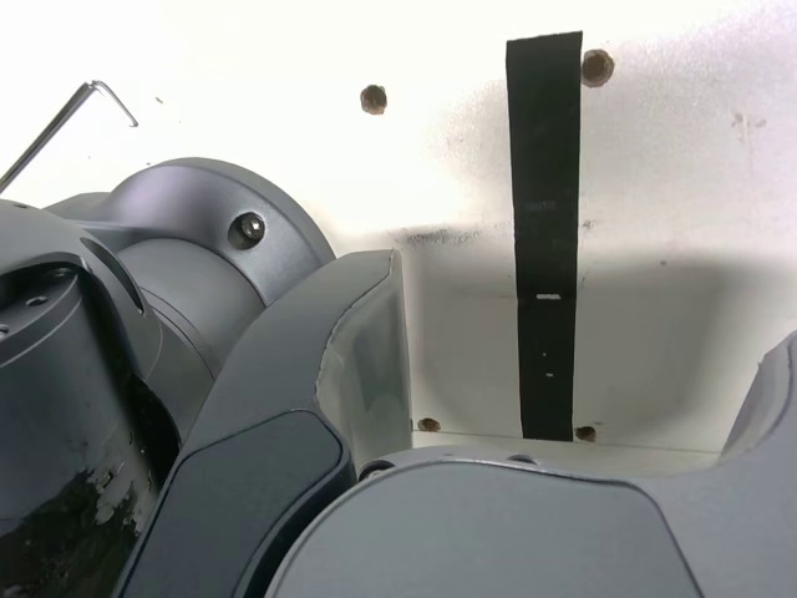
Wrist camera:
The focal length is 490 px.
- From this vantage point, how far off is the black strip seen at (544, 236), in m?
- around 0.159 m
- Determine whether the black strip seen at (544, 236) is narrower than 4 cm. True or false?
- true
